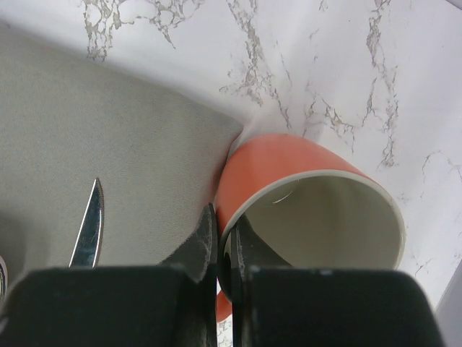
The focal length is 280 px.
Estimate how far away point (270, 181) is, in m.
0.11
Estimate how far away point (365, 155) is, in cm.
23.2
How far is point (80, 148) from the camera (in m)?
0.18
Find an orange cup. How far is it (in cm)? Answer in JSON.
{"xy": [316, 210], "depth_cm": 18.6}
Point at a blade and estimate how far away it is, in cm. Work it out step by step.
Location: (87, 247)
Edges: (82, 221), (101, 227)
Size in the image = sqrt((101 - 82)^2 + (227 - 221)^2) = 20 px
Actual size ≈ 1.3 cm
Distance = focal length * actual size / size in the image = 280 * 1.3 / 20 = 18.2 cm
